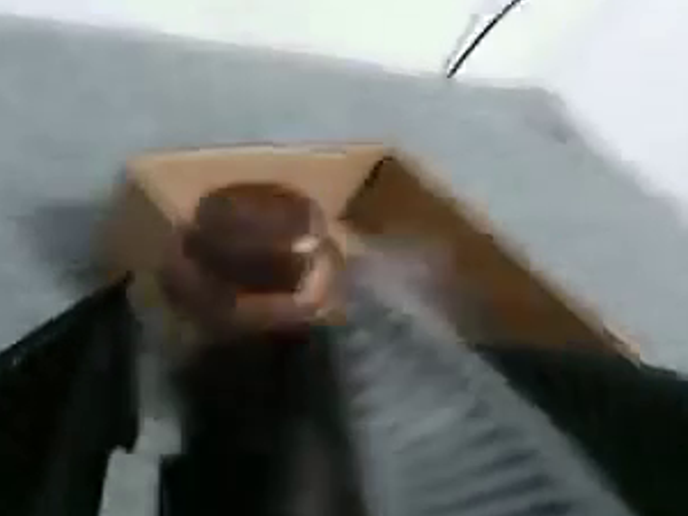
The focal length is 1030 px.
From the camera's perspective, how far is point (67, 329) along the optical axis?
0.388 feet

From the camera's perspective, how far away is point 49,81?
38.9 cm

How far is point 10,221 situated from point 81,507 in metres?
0.228

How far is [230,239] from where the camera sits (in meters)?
0.117

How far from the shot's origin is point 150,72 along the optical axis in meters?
0.435

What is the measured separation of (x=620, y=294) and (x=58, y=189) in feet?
0.922

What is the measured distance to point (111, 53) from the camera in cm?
43.0

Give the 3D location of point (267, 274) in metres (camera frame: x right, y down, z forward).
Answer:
(-0.009, 0.002, 0.117)

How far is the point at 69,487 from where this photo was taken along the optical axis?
99 mm

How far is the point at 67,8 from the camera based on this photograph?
0.521 metres

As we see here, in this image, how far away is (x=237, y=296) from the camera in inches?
4.59

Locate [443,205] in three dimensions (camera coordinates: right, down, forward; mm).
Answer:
(40, -22, 429)

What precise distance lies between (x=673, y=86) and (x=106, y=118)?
683 mm

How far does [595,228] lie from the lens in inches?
21.77

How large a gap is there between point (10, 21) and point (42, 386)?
1.113 feet

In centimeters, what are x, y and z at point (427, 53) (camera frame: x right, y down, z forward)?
(6.1, -14.9, 75.8)
